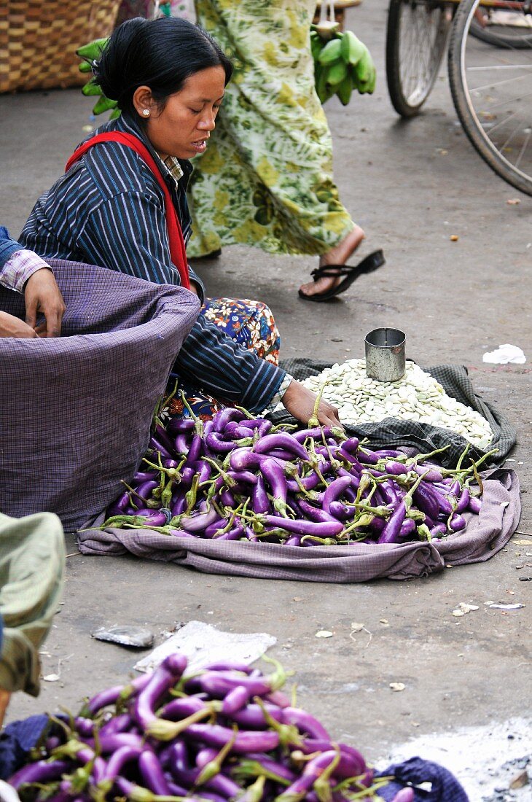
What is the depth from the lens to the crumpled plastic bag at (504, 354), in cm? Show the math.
Opposite edges: (482, 357), (525, 356)
True size parallel to the image plane ≈ 16.0 cm
Apparent size = √((525 − 482)² + (357 − 356)²) = 43 px
Focal length ≈ 1030 px
Depth = focal length × true size ÷ apparent size = 1030 × 16.0 ÷ 43 = 383.3 cm
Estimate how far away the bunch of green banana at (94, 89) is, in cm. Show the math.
Opposite edges: (98, 39), (111, 118)
True size parallel to the image plane ≈ 32.5 cm
Apparent size = √((111 − 98)² + (118 − 39)²) = 80 px
Depth = focal length × true size ÷ apparent size = 1030 × 32.5 ÷ 80 = 418.4 cm
